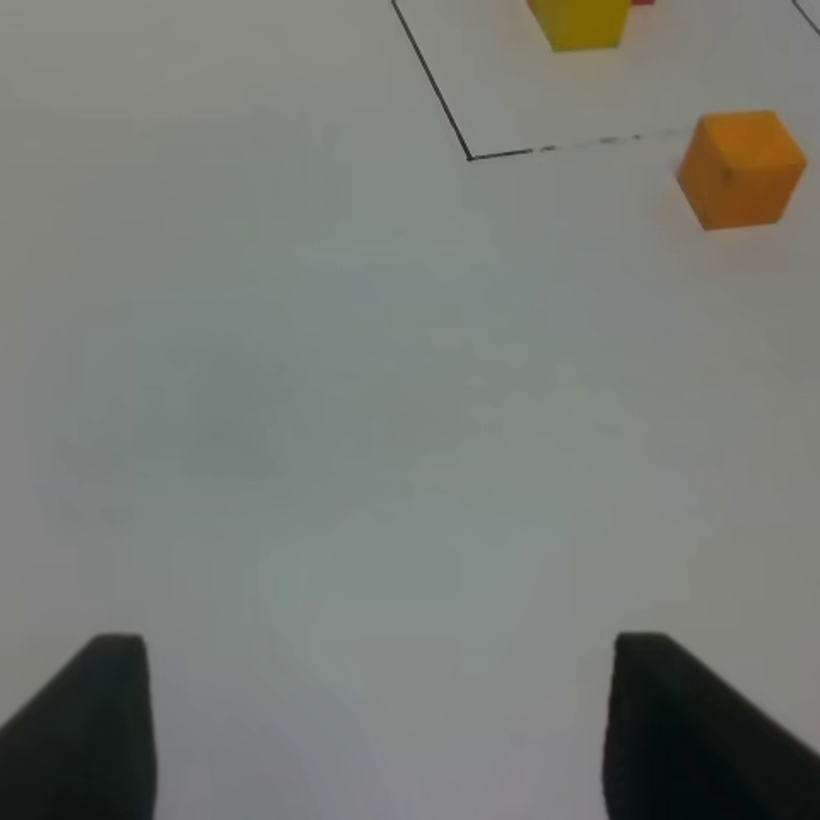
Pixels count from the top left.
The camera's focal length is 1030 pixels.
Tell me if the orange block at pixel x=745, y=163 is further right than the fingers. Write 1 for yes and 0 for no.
1

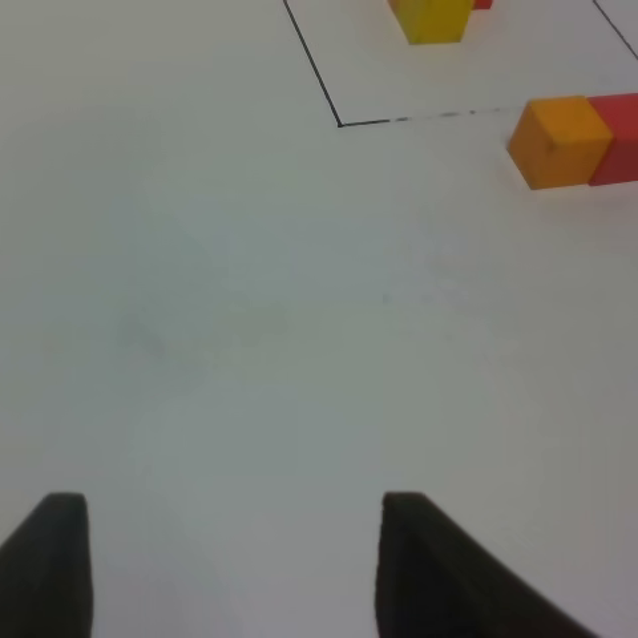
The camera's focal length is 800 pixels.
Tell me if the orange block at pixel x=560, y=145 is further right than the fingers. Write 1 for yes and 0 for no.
1

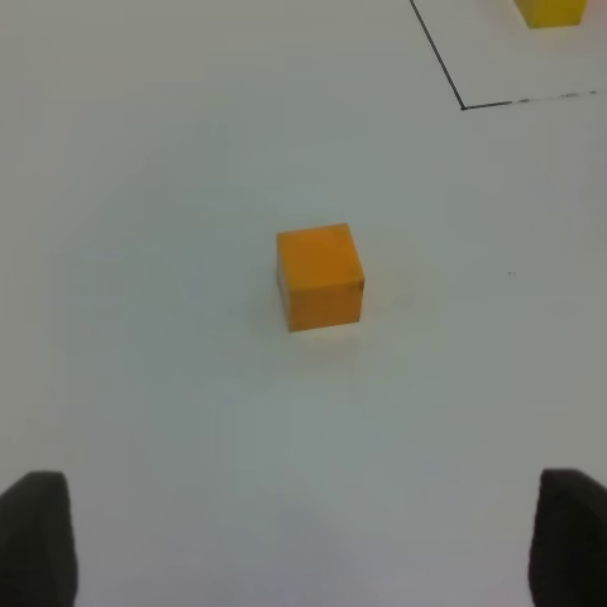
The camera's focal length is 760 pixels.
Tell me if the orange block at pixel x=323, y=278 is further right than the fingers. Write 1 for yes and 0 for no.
1

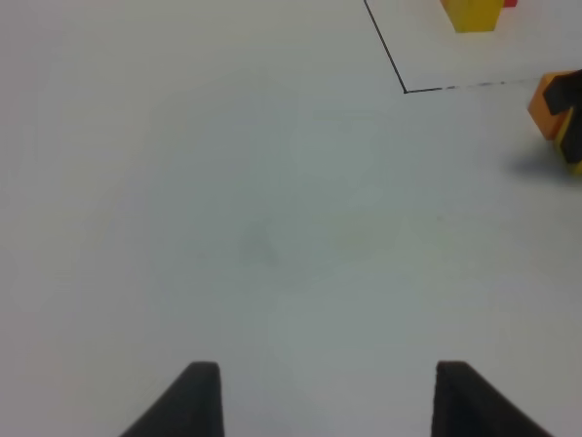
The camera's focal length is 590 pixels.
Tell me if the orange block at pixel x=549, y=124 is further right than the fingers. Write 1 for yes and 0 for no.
1

